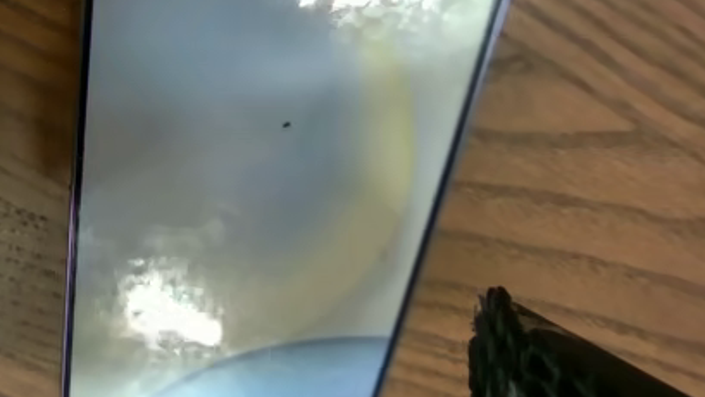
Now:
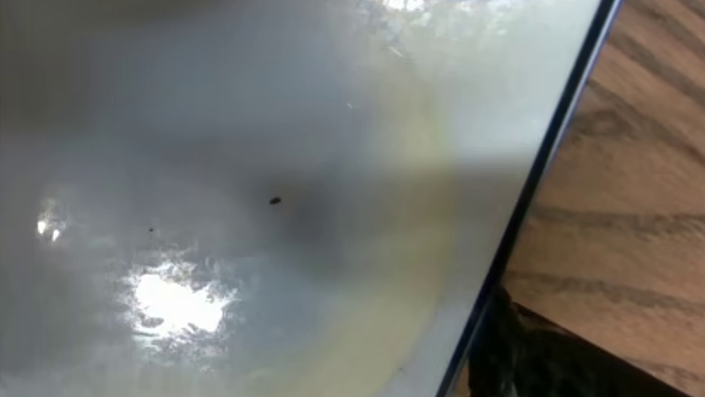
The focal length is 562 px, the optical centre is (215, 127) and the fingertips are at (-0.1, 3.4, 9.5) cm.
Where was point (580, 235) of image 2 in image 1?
[507, 151]
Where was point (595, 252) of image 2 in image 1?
[520, 165]
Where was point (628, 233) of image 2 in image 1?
[542, 148]
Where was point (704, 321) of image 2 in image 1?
[605, 217]
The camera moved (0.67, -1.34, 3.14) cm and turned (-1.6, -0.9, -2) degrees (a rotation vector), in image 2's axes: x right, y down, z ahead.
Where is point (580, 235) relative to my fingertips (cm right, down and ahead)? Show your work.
Match in image 1: (507, 151)
Lens distortion: small
With the camera's turn undone = (507, 151) rotated by (1.6, 0.9, 2) degrees = (517, 146)
Shift in y = 146 - 235 = -89 px
Pixels from centre = 146 - 127 = 19 px
Depth = (focal length * move down - pixels from centre * move ahead) / shift = (562 * (-1.34) - 19 * 3.14) / (-89) = (-753.08 - 59.66) / (-89) = -812.74 / (-89) = 9.1 cm
Right of the camera = (x - centre x) * depth / focal length = (580 - 215) * 9.1 / 562 = 5.9 cm
Down from the camera = (y - centre y) * depth / focal length = (235 - 127) * 9.1 / 562 = 1.7 cm
From the fingertips = (right, down, depth) - fingertips = (5.9, 1.7, 9.1) - (-0.1, 3.4, 9.5) = (6.0, -1.7, -0.4) cm
Between the fingers? no
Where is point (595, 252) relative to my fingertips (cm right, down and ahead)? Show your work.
Match in image 1: (520, 165)
Lens distortion: small
With the camera's turn undone = (520, 165) rotated by (1.6, 0.9, 2) degrees = (530, 160)
Shift in y = 160 - 252 = -92 px
Pixels from centre = 160 - 127 = 33 px
Depth = (focal length * move down - pixels from centre * move ahead) / shift = (562 * (-1.34) - 33 * 3.14) / (-92) = (-753.08 - 103.62) / (-92) = -856.7 / (-92) = 9.3 cm
Right of the camera = (x - centre x) * depth / focal length = (595 - 215) * 9.3 / 562 = 6.3 cm
Down from the camera = (y - centre y) * depth / focal length = (252 - 127) * 9.3 / 562 = 2.1 cm
From the fingertips = (right, down, depth) - fingertips = (6.3, 2.1, 9.3) - (-0.1, 3.4, 9.5) = (6.4, -1.3, -0.2) cm
Between the fingers? no
